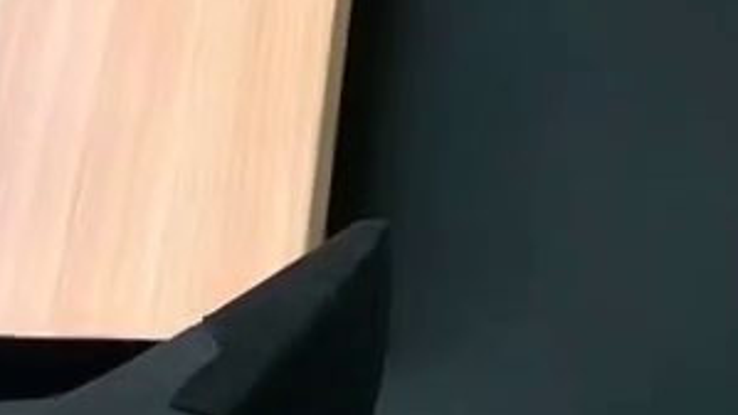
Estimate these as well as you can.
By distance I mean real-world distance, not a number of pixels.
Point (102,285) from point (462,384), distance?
12.2cm
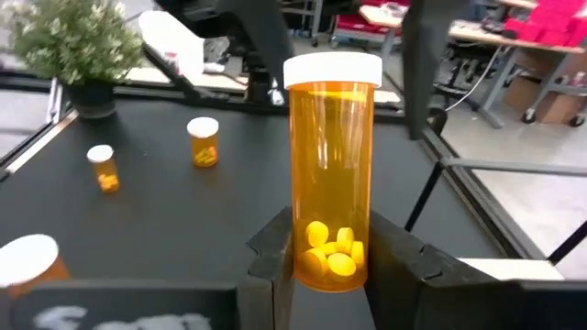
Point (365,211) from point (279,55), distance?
9.1cm
